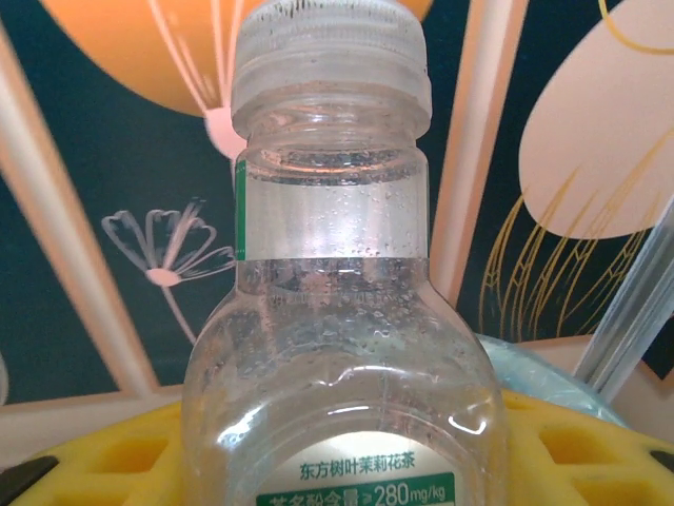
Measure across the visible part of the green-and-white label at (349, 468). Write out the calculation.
Actual span ≈ 2.7 cm
Edges: (278, 468), (452, 468)
Apparent span = 452 - 278 = 174 px
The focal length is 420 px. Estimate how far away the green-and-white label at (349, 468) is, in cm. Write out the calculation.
Distance from the camera = focal length × actual span / apparent span = 420 × 2.7 / 174 = 6.5 cm
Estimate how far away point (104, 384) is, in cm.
47.3
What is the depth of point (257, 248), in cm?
8.4
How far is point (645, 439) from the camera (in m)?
0.065
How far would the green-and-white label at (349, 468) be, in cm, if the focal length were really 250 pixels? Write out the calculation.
Distance from the camera = focal length × actual span / apparent span = 250 × 2.7 / 174 = 3.9 cm
